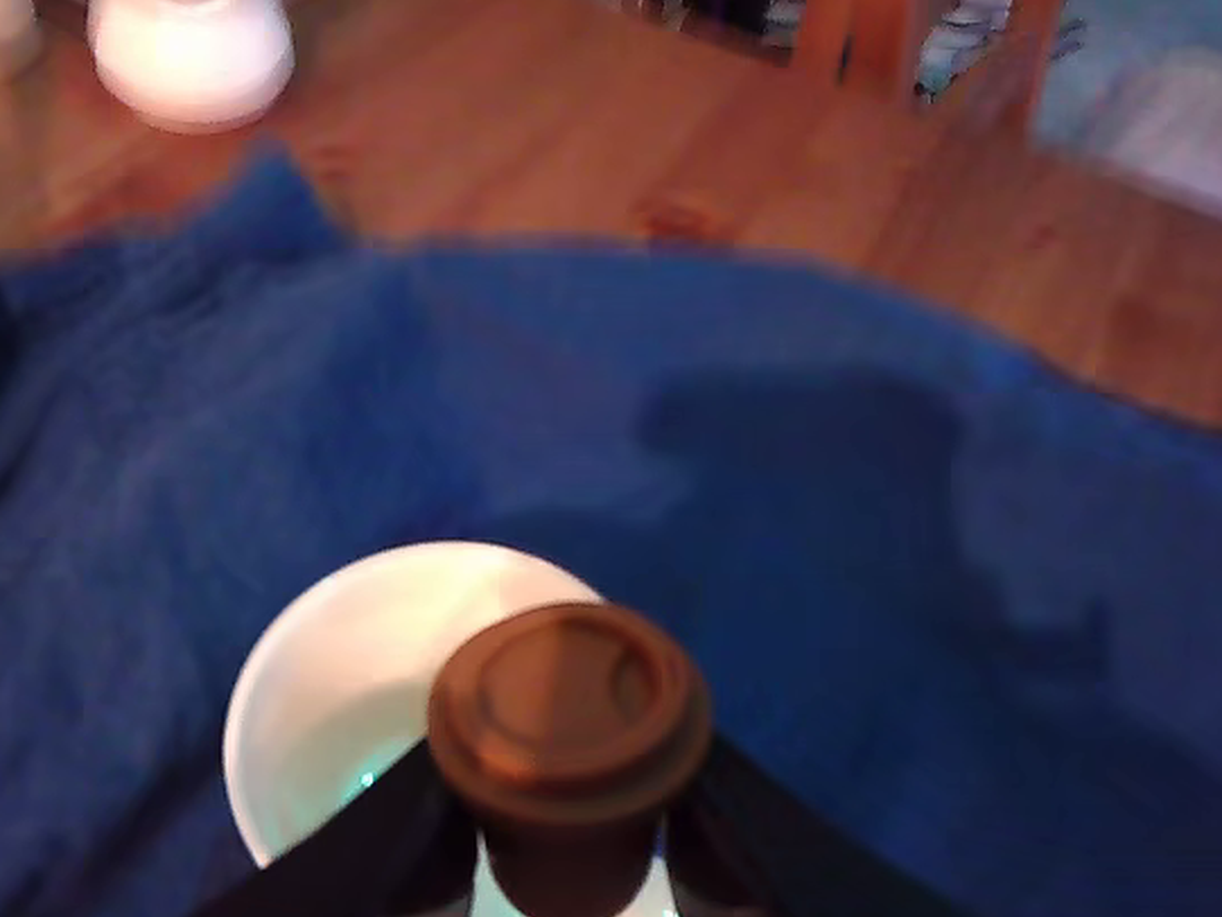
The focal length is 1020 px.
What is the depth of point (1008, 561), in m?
0.297
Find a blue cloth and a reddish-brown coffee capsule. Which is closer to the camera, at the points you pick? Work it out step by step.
Blue cloth: pixel (947, 570), depth ~ 29.8 cm
Reddish-brown coffee capsule: pixel (570, 721), depth ~ 10.2 cm
Depths: 10.2 < 29.8
Answer: reddish-brown coffee capsule
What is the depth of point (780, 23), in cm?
59.1
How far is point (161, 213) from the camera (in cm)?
39.4
